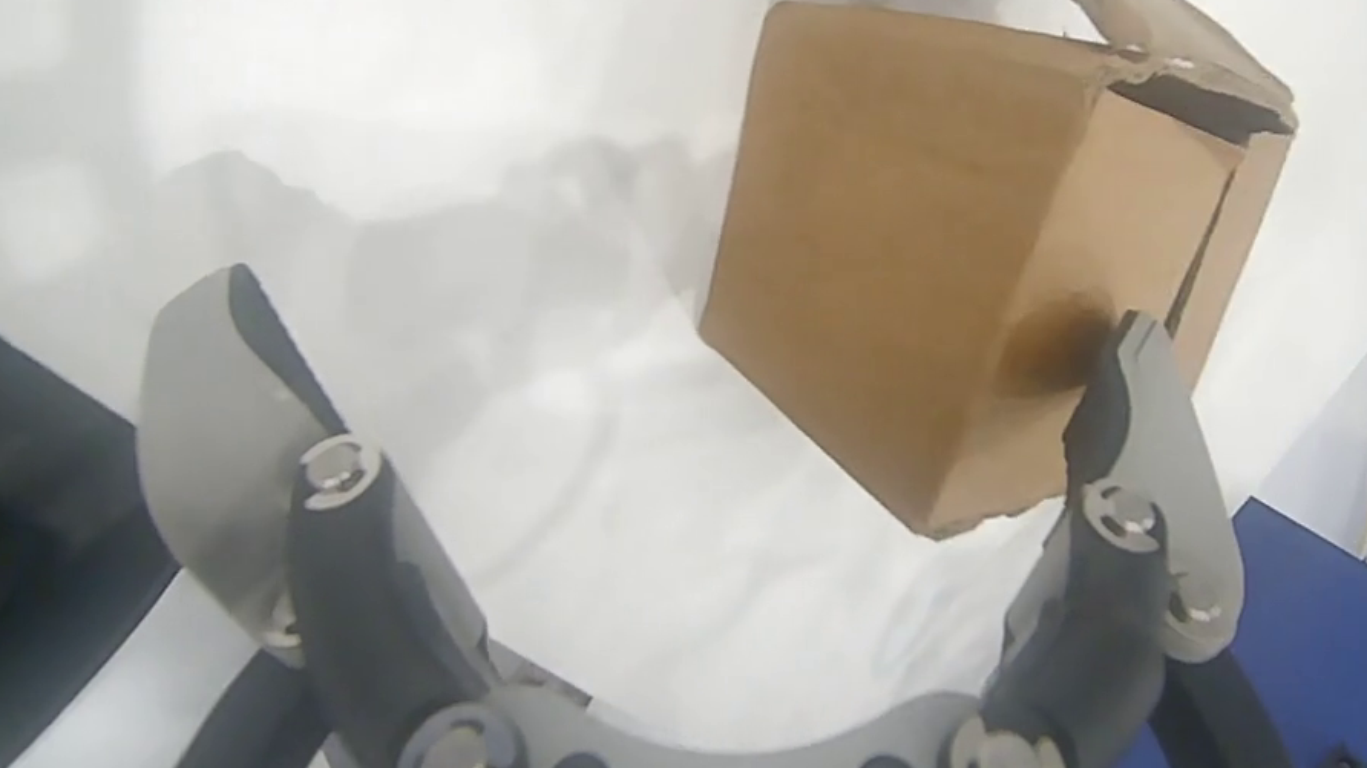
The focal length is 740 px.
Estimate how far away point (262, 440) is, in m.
0.07
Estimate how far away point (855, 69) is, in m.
0.14
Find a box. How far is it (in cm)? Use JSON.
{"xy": [950, 201], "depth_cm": 12.9}
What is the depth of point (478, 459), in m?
0.17
